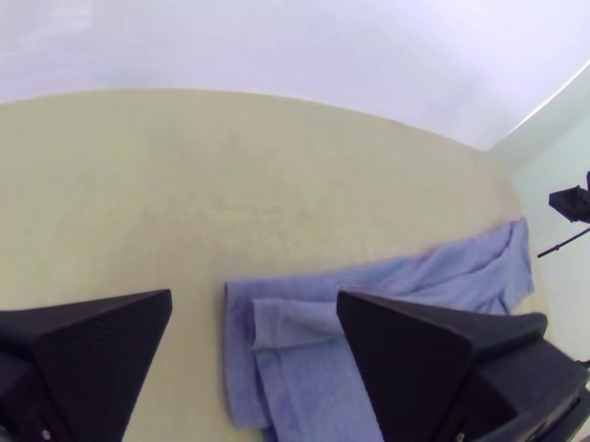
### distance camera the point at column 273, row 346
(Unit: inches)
about 7.0 inches

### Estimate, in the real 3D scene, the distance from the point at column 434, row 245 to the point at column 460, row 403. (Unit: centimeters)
about 31.9 centimeters

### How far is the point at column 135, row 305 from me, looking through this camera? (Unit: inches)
about 2.8 inches

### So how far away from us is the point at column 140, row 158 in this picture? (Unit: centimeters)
about 19.8 centimeters

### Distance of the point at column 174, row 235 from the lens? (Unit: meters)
about 0.188 meters

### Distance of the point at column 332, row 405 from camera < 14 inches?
yes

